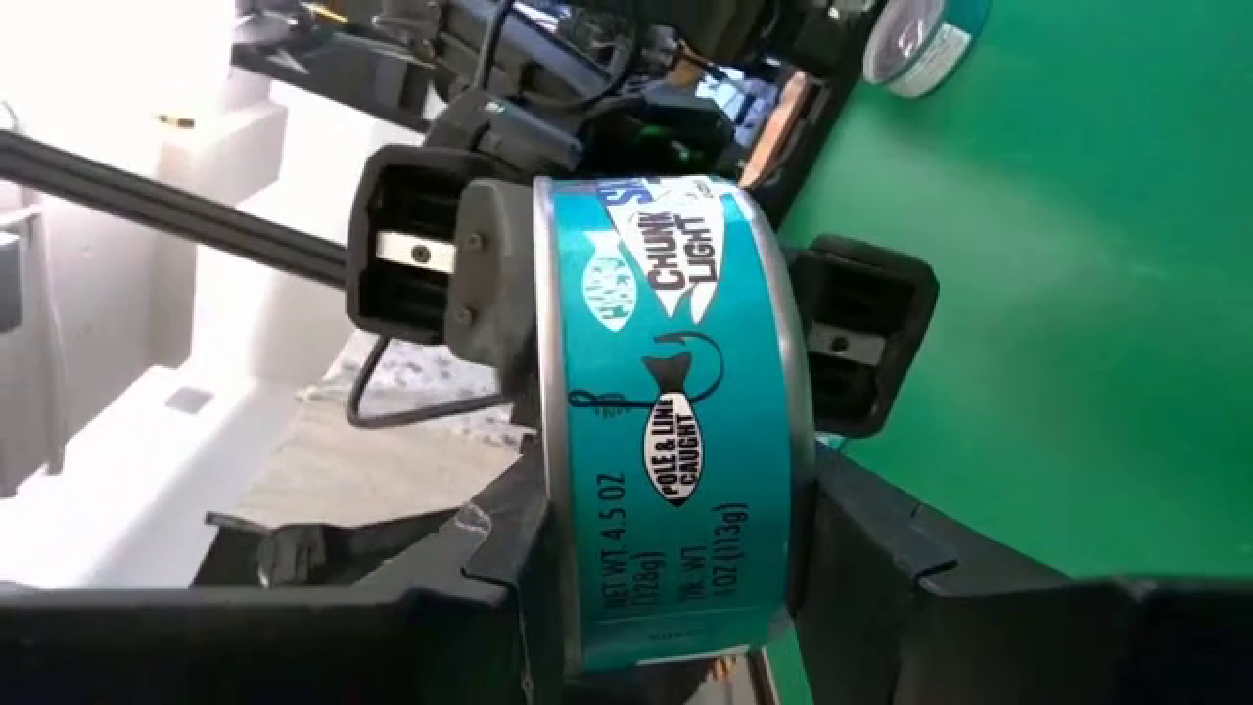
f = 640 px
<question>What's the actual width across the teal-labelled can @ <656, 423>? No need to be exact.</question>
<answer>It's about 35 millimetres across.</answer>
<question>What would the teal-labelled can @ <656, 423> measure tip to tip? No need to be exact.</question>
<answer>72 millimetres.</answer>
